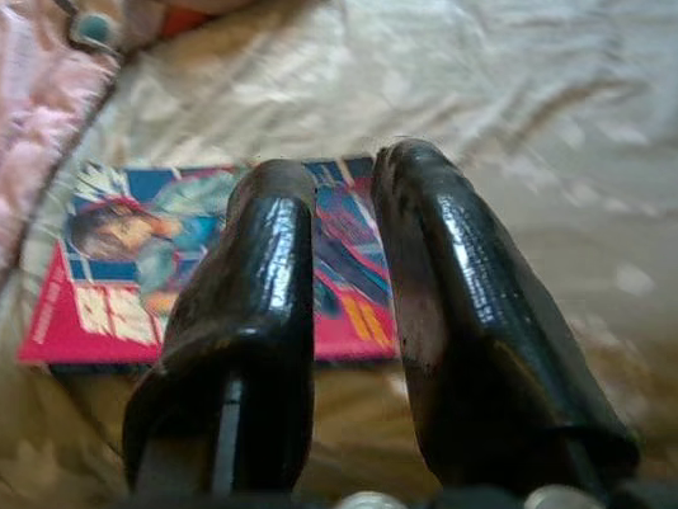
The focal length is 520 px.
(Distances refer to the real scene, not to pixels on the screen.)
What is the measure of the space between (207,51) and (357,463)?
38.6 cm

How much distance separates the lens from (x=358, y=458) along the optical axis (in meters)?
0.307

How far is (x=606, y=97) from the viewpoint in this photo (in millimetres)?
439

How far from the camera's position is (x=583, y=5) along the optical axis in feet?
1.774

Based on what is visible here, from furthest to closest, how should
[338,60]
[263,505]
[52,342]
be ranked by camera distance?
[338,60] → [52,342] → [263,505]

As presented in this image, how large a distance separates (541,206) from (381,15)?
292 mm

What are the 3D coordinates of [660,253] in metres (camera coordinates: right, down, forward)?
(0.215, -0.001, 0.337)

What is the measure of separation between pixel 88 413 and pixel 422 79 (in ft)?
1.216

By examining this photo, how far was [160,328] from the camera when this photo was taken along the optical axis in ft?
0.962

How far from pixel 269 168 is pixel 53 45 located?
0.435 meters

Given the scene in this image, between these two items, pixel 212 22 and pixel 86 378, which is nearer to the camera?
pixel 86 378

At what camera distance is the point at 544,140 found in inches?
15.96

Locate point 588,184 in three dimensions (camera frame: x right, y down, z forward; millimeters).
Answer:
(186, -52, 375)

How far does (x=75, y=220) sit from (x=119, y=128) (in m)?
0.104

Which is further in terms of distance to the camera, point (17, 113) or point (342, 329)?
point (17, 113)

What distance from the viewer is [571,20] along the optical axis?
522 millimetres

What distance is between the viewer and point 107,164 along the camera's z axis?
37.4 cm

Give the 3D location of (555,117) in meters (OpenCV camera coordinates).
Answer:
(0.183, -0.116, 0.423)

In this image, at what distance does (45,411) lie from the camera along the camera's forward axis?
0.290 m

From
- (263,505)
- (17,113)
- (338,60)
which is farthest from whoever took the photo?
(338,60)

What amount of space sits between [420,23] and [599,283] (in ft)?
1.100

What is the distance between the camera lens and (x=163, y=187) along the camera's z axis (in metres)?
0.354

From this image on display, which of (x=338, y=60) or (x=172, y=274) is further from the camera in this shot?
(x=338, y=60)
